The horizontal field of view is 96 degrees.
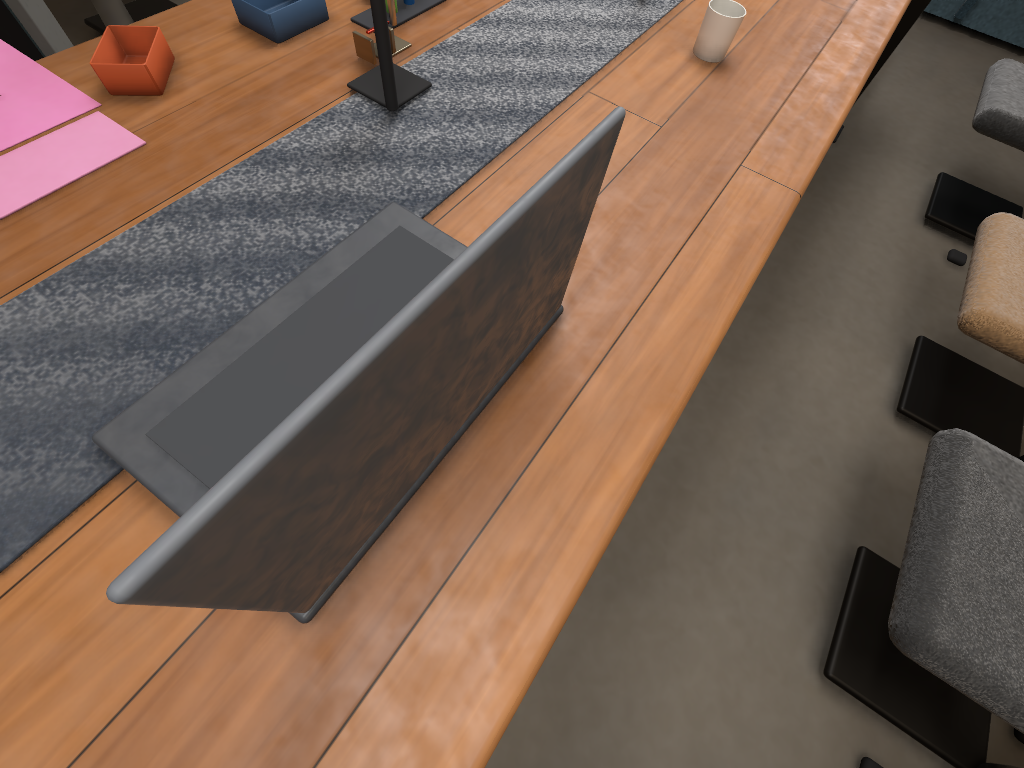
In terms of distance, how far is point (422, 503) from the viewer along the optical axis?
55.1 cm

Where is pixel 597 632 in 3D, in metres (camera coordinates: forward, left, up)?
(1.166, -0.218, -0.632)

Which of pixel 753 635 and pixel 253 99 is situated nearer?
pixel 253 99

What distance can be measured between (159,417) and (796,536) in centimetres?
152.6

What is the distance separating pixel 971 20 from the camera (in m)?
2.934

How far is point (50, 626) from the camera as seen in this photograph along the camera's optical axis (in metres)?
0.460

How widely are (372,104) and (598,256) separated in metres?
0.547

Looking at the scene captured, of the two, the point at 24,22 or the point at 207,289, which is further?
the point at 24,22

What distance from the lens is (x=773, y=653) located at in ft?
3.873

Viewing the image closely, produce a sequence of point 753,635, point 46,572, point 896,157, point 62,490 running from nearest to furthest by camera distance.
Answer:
point 46,572 < point 62,490 < point 753,635 < point 896,157

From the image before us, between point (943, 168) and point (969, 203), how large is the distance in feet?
1.127

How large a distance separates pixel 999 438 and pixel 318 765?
2.061 m

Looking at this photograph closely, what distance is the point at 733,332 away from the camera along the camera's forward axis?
166.4cm

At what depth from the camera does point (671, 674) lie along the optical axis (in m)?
1.137

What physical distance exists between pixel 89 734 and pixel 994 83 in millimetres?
3069

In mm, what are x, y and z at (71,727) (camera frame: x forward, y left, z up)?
(426, 409, -319)

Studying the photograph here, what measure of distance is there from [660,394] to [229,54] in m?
1.087

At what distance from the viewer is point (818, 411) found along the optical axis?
1.539 m

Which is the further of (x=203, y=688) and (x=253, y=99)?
(x=253, y=99)

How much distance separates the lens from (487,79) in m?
0.969

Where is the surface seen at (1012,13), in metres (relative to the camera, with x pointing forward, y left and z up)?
(2.823, -3.083, 2.282)

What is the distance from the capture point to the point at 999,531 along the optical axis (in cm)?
90.2

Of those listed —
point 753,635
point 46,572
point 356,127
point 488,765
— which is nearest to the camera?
point 46,572
